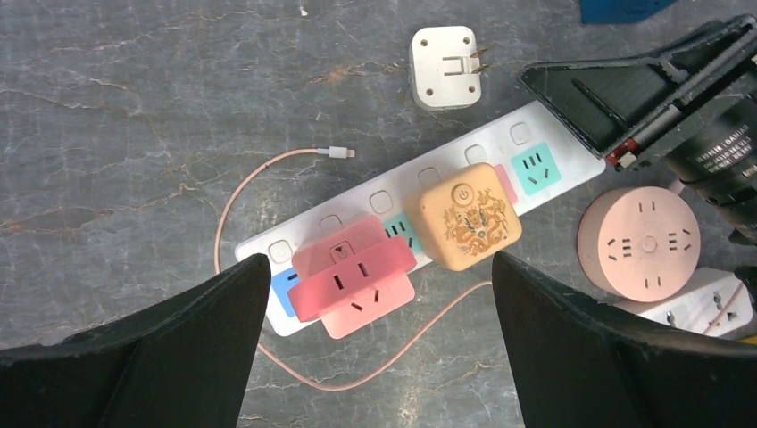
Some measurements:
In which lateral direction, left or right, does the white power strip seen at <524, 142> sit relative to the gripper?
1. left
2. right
2
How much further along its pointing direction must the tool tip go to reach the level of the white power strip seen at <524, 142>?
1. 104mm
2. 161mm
2
